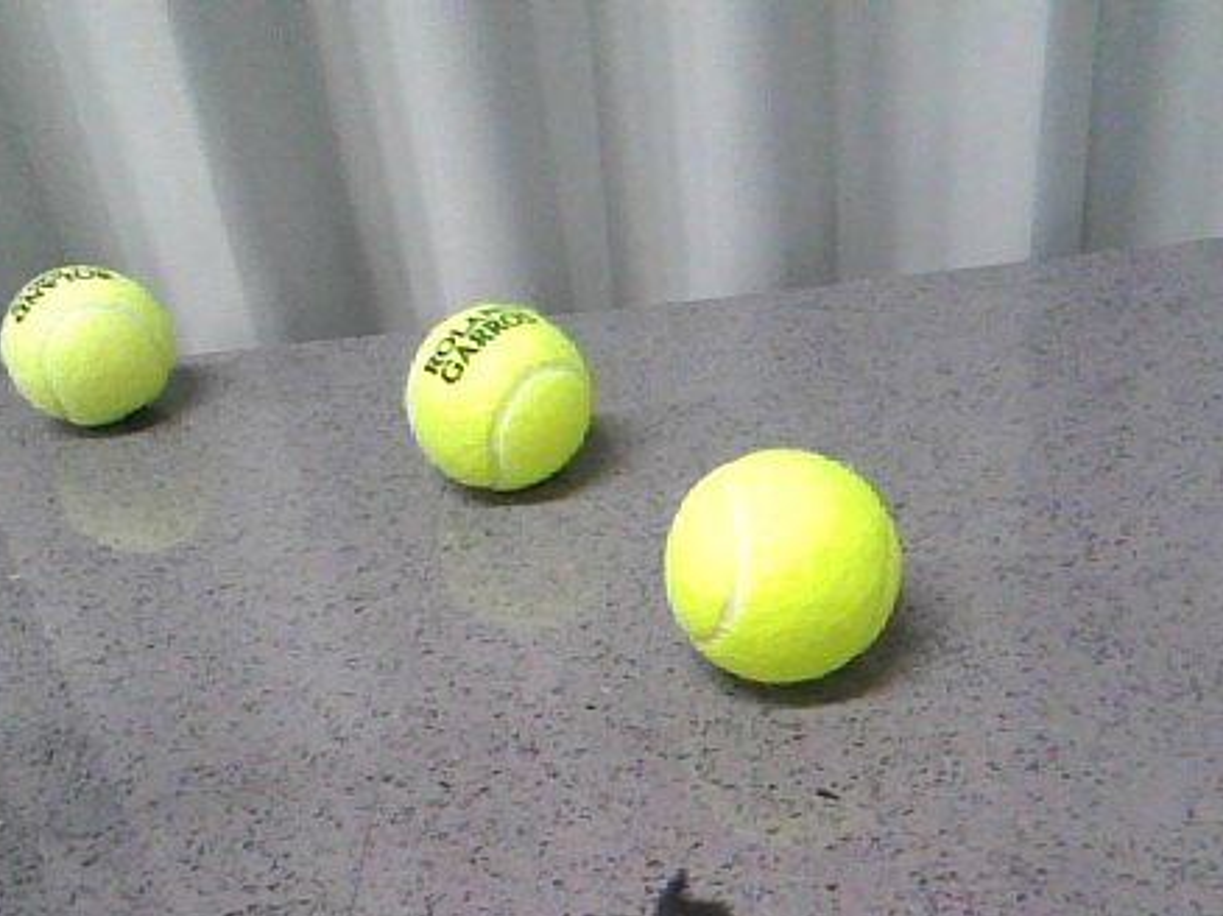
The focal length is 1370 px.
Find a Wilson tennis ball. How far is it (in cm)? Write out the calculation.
Position in the image: (498, 397)
Opposite edges: (431, 330), (563, 463)
Apparent size = √((563 - 431)² + (463 - 330)²) = 187 px
Actual size ≈ 6.6 cm
Distance = focal length × actual size / apparent size = 1370 × 6.6 / 187 = 48.4 cm
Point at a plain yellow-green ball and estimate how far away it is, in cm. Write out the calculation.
Position in the image: (786, 543)
Opposite edges: (665, 565), (900, 565)
Apparent size = 900 - 665 = 235 px
Actual size ≈ 6.5 cm
Distance = focal length × actual size / apparent size = 1370 × 6.5 / 235 = 37.9 cm
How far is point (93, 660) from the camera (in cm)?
45.2
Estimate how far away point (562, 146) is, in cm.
64.1
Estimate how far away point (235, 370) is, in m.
0.638
